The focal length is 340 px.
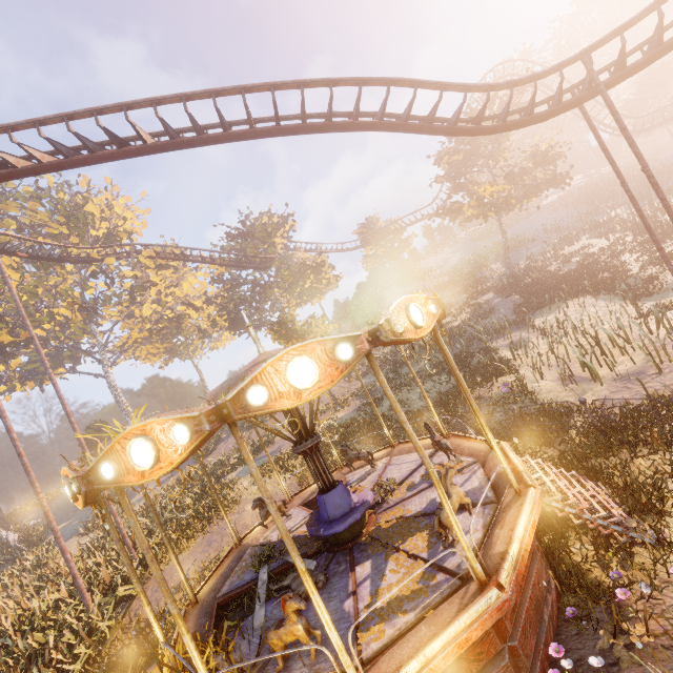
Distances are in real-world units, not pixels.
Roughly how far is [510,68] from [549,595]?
80927 millimetres

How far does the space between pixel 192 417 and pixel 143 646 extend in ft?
29.0

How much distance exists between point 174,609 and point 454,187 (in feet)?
121

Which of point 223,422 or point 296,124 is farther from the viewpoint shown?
point 296,124

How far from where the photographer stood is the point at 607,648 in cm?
459

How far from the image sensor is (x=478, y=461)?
7684 mm

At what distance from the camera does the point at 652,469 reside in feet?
22.4

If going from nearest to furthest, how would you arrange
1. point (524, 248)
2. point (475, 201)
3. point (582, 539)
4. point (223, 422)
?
point (223, 422) < point (582, 539) < point (475, 201) < point (524, 248)

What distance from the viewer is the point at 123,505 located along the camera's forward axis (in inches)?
171

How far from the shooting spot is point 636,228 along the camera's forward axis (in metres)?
25.0

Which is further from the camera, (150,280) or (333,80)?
(150,280)

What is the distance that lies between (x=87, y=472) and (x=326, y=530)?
4.47m

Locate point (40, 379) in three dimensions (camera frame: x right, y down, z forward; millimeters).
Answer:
(-33895, 4877, 38531)

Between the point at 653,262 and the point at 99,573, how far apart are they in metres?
29.7

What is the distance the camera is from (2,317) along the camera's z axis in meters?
29.2

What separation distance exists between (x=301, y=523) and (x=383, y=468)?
269cm

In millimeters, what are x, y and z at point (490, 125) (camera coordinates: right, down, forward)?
(5555, -7602, 12133)

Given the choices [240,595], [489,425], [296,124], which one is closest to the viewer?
[240,595]

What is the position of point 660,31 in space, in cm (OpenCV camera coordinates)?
(937, -882, 972)

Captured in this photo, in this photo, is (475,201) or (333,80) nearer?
(333,80)

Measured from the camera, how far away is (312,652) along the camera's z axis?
4367 millimetres

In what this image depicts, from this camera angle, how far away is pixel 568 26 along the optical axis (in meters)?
67.2

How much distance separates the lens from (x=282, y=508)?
9.52 m
